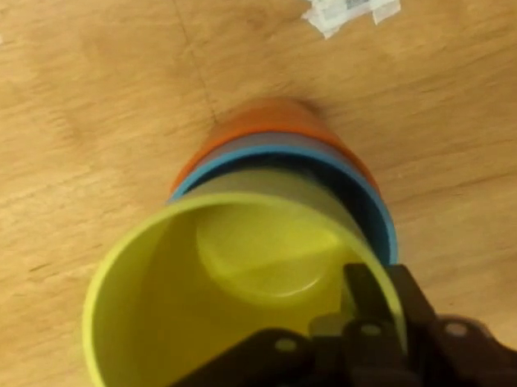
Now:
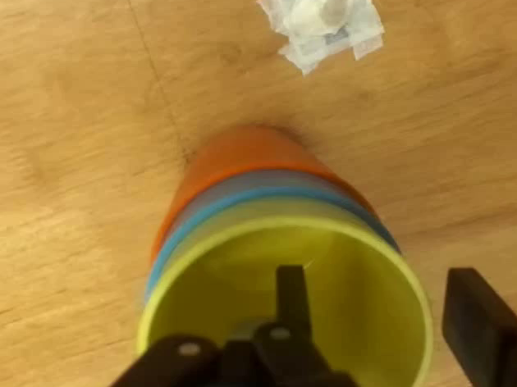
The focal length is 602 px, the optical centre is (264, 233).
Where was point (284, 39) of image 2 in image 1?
[307, 4]
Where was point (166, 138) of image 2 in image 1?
[196, 99]
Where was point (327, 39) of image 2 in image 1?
[348, 4]
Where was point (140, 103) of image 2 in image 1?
[172, 66]
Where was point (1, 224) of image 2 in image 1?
[41, 182]
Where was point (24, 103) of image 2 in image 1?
[64, 66]
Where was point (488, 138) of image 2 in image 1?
[500, 99]
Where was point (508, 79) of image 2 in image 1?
out of view
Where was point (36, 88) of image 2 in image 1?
[75, 52]
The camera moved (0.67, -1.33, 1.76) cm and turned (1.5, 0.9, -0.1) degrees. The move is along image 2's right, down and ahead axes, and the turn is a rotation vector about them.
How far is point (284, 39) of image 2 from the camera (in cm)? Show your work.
Same point in image 1: (307, 4)
Lens distortion: small
With the camera's turn undone = (307, 4) rotated by (-1.5, -0.9, 0.1) degrees = (298, 22)
Parallax in y = 22 - 39 = -17 px
Pixels from centre = 22 - 233 = -211 px
Depth = (focal length · move down - pixels from centre · move ahead) / parallax = (602 · (-1.33) - (-211) · 1.76) / (-17) = (-800.66 - (-371.36)) / (-17) = -429.3 / (-17) = 25.3 cm
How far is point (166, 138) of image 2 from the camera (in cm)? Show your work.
Same point in image 1: (196, 99)
Lens distortion: small
With the camera's turn undone = (196, 99) rotated by (-1.5, -0.9, 0.1) degrees = (187, 115)
Parallax in y = 115 - 138 = -23 px
Pixels from centre = 115 - 233 = -118 px
Depth = (focal length · move down - pixels from centre · move ahead) / parallax = (602 · (-1.33) - (-118) · 1.76) / (-23) = (-800.66 - (-207.68)) / (-23) = -592.98 / (-23) = 25.8 cm
